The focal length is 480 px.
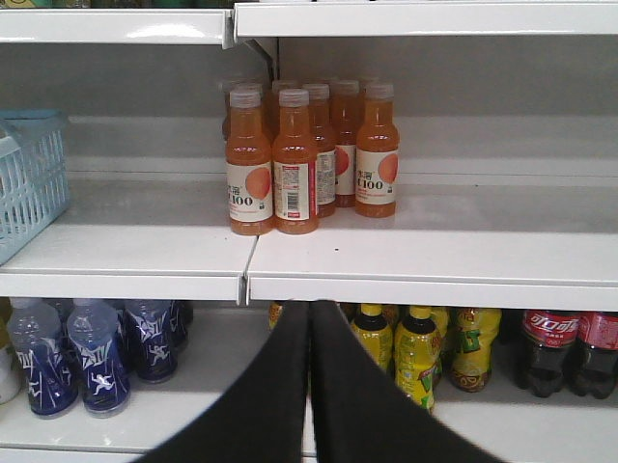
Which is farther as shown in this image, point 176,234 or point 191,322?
point 191,322

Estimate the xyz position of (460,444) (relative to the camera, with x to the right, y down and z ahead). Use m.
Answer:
(0.020, 0.029, 0.062)

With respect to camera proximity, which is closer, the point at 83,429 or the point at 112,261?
the point at 112,261

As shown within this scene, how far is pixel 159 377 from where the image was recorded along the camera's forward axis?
82.4cm

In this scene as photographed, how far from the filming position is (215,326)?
96.9cm

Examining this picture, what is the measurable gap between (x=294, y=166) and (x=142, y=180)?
385mm

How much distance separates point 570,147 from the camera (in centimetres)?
82.9

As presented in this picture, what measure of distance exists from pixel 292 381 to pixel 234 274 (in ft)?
1.681

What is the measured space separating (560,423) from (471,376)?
0.141m

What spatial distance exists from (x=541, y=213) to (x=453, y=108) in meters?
0.227

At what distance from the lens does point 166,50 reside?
31.91 inches

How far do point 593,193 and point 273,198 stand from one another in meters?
0.550

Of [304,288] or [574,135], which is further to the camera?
[574,135]

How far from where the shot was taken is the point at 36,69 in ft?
2.744

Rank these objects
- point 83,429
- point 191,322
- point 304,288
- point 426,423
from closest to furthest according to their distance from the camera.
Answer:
point 426,423 → point 304,288 → point 83,429 → point 191,322

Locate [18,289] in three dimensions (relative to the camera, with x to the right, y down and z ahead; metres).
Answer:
(-0.352, 0.089, 0.591)

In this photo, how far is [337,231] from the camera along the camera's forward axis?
2.263 ft

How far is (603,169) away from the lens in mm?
838

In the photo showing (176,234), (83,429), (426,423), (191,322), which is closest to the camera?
(426,423)

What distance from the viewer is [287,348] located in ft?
0.298

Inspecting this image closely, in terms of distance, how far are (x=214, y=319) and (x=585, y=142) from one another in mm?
768

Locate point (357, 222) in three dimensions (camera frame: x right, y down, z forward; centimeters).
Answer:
(7.6, 0.8, 71.4)

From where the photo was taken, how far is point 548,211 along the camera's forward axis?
2.446ft
